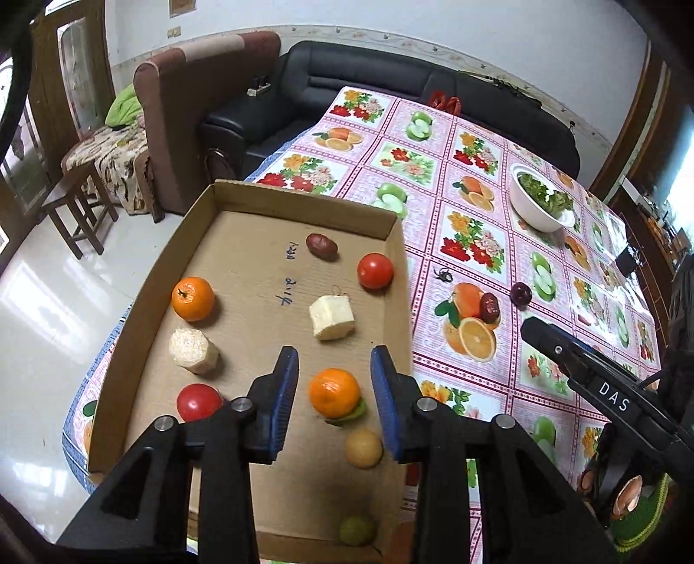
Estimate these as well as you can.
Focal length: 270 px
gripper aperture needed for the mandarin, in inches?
1.3 in
